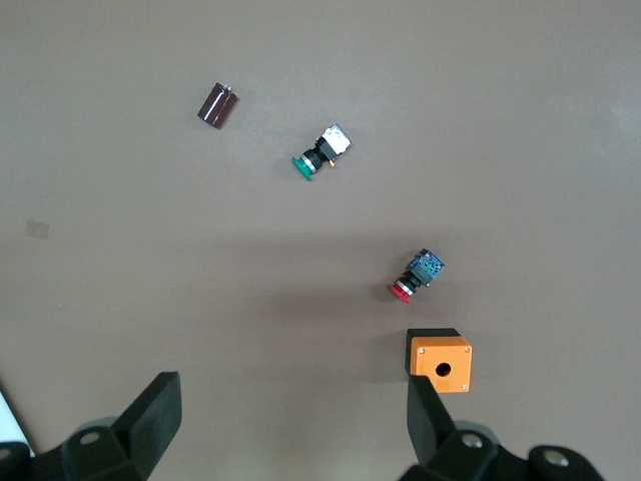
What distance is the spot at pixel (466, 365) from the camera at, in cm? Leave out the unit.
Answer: 54.3
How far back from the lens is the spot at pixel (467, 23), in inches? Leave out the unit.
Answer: 20.3
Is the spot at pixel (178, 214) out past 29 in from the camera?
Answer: No.
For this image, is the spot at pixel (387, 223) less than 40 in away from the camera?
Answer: Yes.
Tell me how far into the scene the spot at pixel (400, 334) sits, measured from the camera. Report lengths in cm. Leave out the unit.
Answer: 59.5
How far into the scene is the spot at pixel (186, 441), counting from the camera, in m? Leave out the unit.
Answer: 0.620
